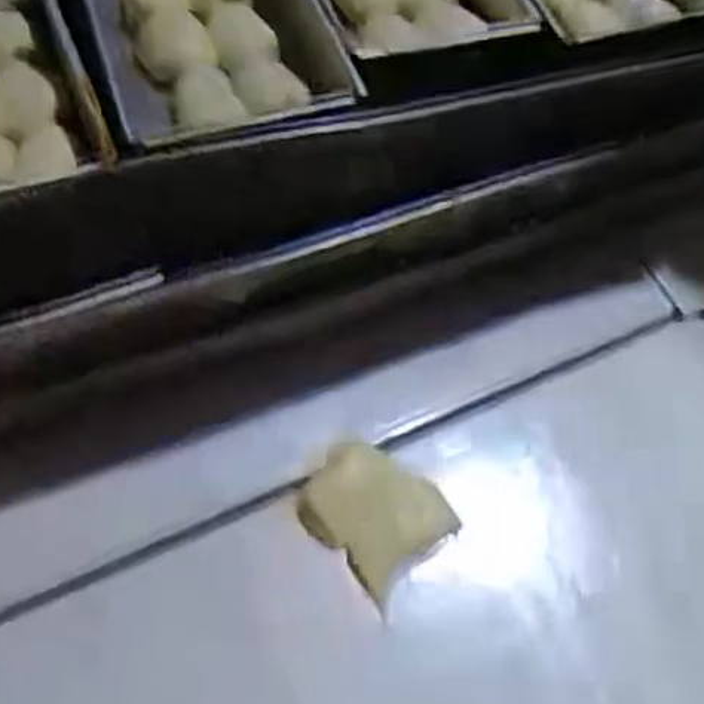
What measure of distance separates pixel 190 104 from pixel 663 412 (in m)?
0.289

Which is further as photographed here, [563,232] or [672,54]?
[563,232]

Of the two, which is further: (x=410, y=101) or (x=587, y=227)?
(x=587, y=227)

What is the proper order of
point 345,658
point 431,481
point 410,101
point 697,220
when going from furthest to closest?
point 697,220, point 431,481, point 345,658, point 410,101

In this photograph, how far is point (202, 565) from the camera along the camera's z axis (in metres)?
0.459

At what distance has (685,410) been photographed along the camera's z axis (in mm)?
511

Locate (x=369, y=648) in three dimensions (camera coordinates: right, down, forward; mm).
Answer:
(7, 131, 441)

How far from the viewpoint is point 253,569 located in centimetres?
46.0

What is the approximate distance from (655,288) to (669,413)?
0.257ft

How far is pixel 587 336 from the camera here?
1.794 feet

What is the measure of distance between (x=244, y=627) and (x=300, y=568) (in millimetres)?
37

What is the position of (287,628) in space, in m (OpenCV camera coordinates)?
(-0.030, 0.124, 0.445)

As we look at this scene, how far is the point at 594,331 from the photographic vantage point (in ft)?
1.796

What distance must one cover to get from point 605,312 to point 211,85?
0.258 metres

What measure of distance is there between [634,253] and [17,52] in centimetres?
35.4

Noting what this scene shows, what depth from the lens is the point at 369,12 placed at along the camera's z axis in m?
0.502

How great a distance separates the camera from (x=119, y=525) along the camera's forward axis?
0.508 meters

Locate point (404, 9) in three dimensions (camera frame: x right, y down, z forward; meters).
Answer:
(0.029, -0.184, 0.496)

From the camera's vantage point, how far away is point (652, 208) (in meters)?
0.521

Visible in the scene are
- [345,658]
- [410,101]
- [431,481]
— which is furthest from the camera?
[431,481]

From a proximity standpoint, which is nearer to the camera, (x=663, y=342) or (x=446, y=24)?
(x=446, y=24)

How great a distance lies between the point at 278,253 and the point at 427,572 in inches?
6.65

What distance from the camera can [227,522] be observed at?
0.476 m
